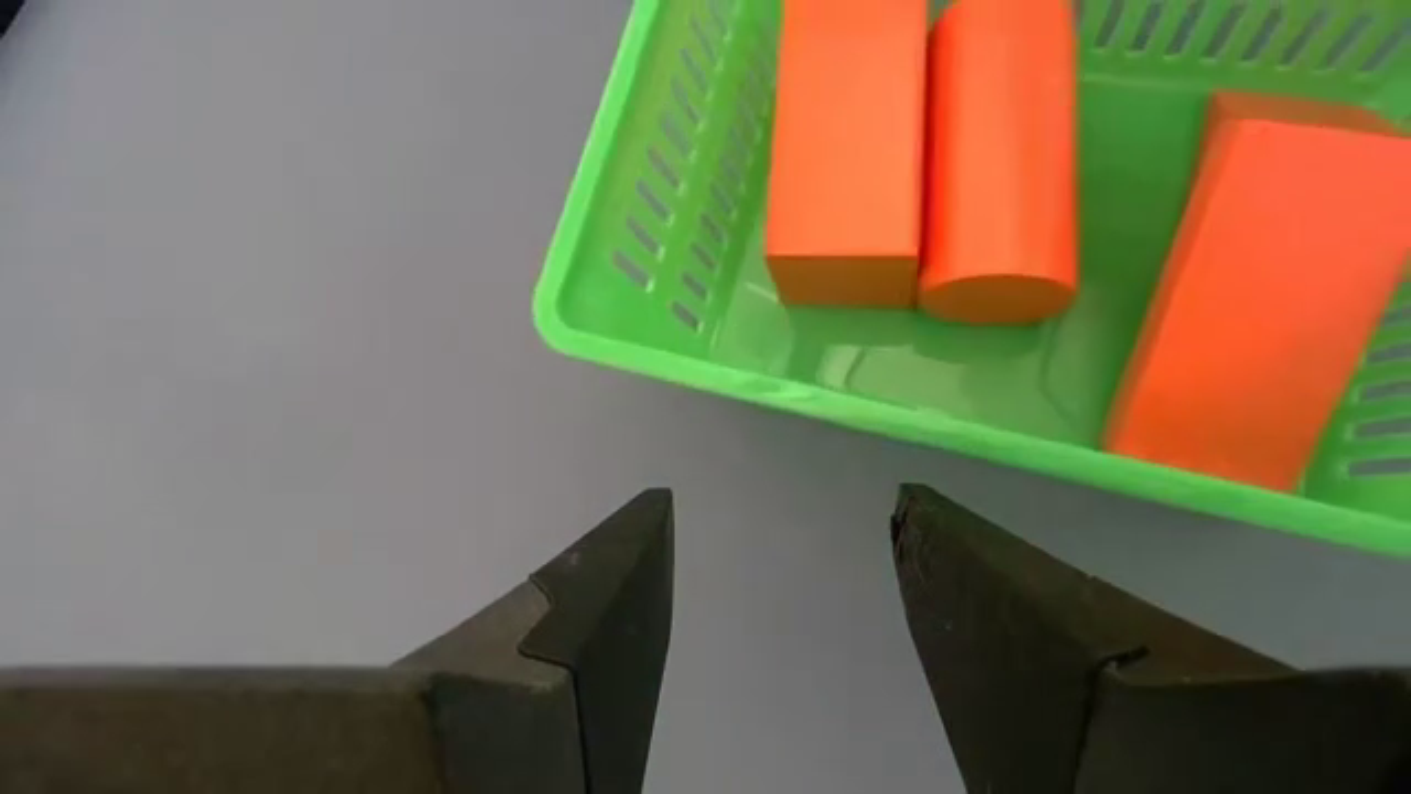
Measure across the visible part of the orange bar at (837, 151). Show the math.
Physical size ≈ 2.8 cm
Opposite edges: (775, 150), (923, 154)
Size in the image = sqrt((923 - 775)^2 + (154 - 150)^2) = 148 px
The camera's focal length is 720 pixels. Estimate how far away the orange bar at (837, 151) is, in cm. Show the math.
Depth = focal length * physical size / size in the image = 720 * 2.8 / 148 = 13.6 cm
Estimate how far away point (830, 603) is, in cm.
15.5
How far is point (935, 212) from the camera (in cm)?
13.7
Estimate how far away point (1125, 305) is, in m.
0.153
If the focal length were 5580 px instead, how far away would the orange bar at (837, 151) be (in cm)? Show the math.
Depth = focal length * physical size / size in the image = 5580 * 2.8 / 148 = 105.6 cm
